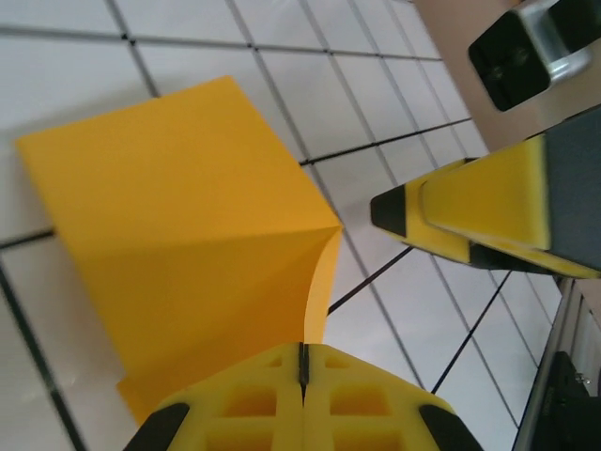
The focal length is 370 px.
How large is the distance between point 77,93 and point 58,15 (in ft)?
0.154

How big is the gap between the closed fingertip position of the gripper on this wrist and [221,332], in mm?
59

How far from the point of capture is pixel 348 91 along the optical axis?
1.171 ft

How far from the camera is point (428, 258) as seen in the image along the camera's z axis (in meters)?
0.346

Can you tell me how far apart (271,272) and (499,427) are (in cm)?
30.1

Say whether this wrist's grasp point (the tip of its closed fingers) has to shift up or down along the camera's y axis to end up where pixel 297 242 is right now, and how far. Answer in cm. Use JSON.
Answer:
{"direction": "up", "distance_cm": 2.8}

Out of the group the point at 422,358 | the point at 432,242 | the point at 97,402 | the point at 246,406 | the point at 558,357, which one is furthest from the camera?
the point at 558,357

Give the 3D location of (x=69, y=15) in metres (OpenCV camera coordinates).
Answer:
(-0.123, -0.114, 0.198)

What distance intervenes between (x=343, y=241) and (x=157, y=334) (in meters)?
0.164

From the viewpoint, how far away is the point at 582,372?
0.497m

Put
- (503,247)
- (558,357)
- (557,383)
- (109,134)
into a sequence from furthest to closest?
(558,357) > (557,383) > (109,134) > (503,247)

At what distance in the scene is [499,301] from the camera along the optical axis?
0.411 meters

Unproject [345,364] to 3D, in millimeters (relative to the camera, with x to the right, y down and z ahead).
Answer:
(10, 29, 79)

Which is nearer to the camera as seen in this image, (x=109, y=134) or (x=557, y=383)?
(x=109, y=134)

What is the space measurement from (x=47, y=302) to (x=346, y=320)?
172 millimetres

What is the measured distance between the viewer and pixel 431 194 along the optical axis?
0.434ft

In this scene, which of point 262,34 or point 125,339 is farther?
point 262,34

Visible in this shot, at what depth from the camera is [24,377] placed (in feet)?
0.450

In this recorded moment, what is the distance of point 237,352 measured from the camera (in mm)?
141

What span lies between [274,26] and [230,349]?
0.911 ft

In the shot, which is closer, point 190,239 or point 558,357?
point 190,239

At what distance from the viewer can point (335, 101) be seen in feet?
1.098

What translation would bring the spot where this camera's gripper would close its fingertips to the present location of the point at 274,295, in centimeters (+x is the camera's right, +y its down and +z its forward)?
(-1.1, -0.7, 5.5)

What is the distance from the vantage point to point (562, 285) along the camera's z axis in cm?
57.4

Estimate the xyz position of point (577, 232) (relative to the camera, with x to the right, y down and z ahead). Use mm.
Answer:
(83, 1, 109)

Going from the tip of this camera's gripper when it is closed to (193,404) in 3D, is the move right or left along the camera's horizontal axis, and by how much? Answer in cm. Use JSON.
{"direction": "left", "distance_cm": 1.9}

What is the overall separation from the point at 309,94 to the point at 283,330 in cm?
22.9
